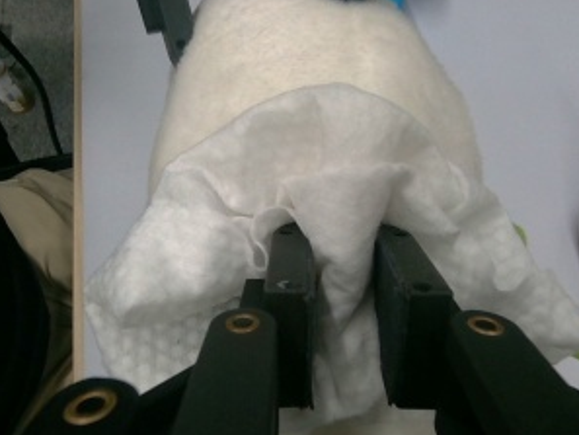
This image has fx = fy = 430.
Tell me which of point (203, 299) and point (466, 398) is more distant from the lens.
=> Point (203, 299).
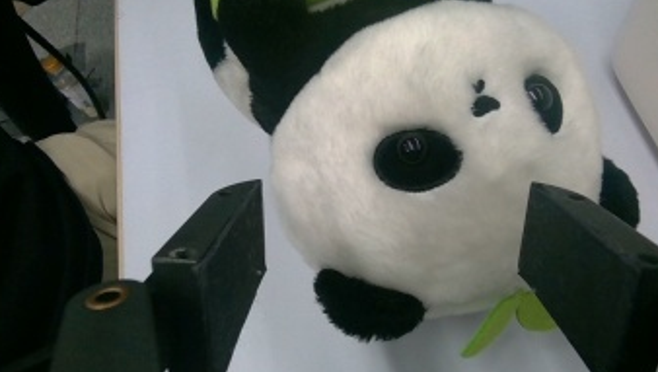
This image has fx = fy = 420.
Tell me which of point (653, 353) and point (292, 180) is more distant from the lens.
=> Point (292, 180).
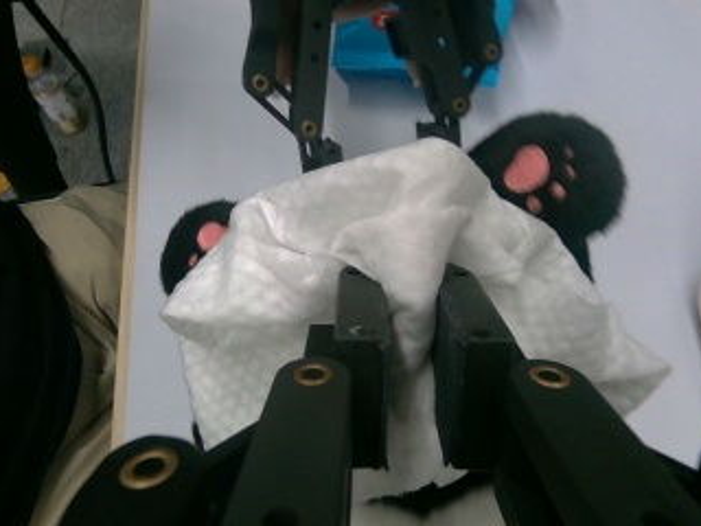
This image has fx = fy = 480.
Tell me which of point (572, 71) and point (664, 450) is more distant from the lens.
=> Point (572, 71).
